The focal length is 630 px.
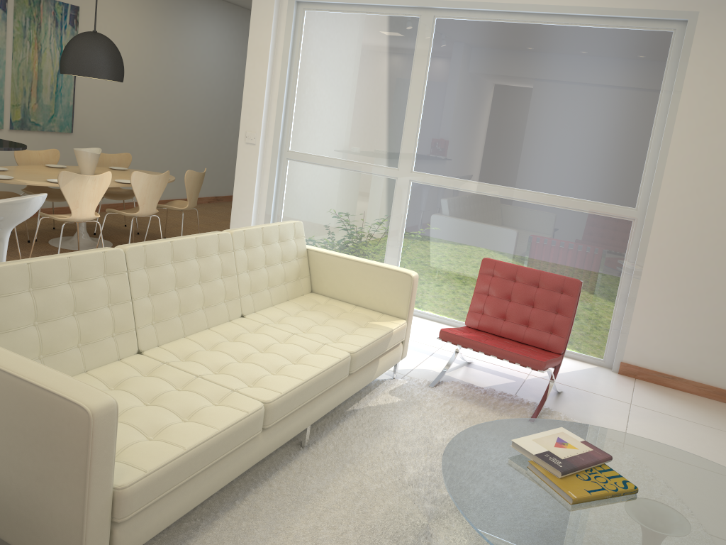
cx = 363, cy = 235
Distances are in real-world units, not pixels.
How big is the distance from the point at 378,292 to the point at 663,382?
2368mm

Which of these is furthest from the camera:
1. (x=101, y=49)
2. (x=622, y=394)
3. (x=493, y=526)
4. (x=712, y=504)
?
(x=101, y=49)

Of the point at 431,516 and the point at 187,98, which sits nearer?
the point at 431,516

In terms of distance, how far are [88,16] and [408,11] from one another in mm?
4435

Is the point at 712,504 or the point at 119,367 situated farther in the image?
the point at 119,367

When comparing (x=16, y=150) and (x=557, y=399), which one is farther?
(x=557, y=399)

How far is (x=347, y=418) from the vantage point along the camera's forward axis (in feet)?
11.6

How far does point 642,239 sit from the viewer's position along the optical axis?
4.71 m

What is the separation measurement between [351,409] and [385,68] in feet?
10.3

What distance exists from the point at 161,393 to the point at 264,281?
1337 millimetres

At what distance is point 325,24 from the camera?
5.76 m

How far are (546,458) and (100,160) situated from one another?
6.45 metres

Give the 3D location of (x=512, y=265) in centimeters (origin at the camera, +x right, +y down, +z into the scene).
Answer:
(104, 21, 436)

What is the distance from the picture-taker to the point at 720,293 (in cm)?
451

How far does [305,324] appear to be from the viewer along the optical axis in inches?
144

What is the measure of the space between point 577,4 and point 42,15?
580 cm

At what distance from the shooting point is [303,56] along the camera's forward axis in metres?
5.90

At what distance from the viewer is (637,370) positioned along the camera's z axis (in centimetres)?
480

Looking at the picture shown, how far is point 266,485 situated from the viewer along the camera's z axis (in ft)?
9.14

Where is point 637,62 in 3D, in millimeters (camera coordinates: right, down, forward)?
(2035, -1286, 4661)

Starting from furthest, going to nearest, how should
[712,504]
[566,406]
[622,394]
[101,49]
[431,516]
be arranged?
[101,49]
[622,394]
[566,406]
[431,516]
[712,504]

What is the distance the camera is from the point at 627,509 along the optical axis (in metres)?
2.26

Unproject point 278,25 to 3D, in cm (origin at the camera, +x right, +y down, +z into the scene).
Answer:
(-79, -198, 591)
